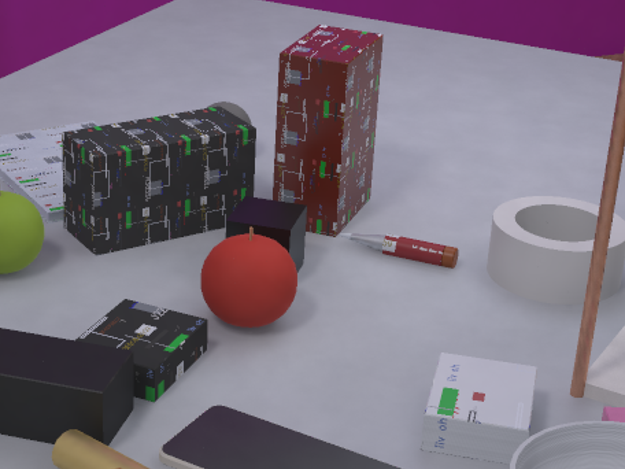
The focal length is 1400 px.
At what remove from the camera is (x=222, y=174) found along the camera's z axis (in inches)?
47.91

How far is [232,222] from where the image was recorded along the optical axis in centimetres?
112.5

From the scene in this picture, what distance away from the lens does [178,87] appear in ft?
5.201

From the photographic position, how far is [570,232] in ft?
3.981

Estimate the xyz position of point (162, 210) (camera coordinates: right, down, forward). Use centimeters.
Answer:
(-12.9, -2.1, 119.5)

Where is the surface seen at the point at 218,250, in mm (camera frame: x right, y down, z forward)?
(-71, 12, 1055)

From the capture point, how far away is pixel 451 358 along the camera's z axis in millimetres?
990

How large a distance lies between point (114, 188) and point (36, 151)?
0.225m

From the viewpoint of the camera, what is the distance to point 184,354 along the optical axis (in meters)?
0.999

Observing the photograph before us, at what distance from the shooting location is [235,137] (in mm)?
1209

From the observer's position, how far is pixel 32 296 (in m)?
1.101

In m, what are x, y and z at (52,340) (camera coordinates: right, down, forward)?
(-0.177, 0.072, 0.944)

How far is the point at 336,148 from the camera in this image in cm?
120.2
